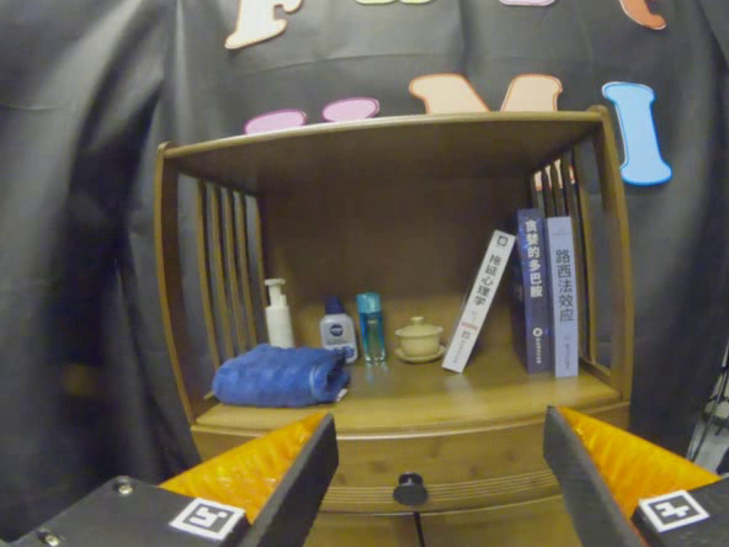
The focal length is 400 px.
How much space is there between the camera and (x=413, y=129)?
43.7 cm

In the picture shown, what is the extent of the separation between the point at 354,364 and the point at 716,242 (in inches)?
36.89

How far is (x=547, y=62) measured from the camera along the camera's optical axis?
2.578 feet

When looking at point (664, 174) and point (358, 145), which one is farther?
point (664, 174)

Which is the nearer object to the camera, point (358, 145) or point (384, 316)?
point (358, 145)

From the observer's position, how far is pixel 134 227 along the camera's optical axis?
2.719 ft

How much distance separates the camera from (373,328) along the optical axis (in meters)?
0.69

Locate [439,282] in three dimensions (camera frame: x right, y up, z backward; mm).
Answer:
(139, -20, -750)

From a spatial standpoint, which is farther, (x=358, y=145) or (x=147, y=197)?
(x=147, y=197)

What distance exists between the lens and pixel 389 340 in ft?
2.48

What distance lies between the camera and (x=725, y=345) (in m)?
0.79

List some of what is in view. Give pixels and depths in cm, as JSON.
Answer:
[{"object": "drawer", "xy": [409, 470], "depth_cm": 40.6}, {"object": "countertop", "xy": [434, 398], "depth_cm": 49.8}, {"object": "pump bottle", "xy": [278, 314], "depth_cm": 69.0}, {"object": "lidded cup", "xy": [419, 338], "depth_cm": 65.4}, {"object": "blue towel", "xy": [280, 377], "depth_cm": 49.7}]

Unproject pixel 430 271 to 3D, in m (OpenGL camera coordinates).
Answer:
(0.123, 0.004, -0.752)

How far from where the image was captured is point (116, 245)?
81.8 centimetres

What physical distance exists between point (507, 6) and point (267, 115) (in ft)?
2.36

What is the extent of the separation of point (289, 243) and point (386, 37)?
2.048 ft

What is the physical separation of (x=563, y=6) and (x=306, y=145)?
0.96 m

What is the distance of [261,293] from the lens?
73.0 cm
